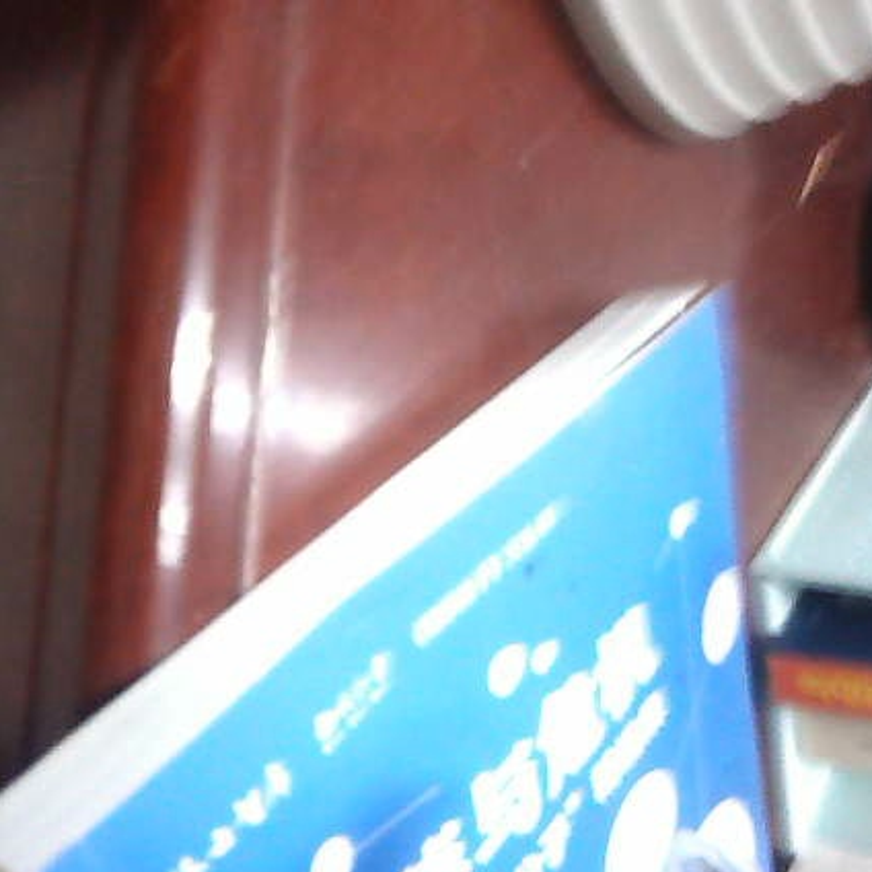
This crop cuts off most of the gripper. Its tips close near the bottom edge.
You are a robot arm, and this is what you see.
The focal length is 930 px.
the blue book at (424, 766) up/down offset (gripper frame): down: 0.02 m
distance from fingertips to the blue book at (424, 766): 0.04 m
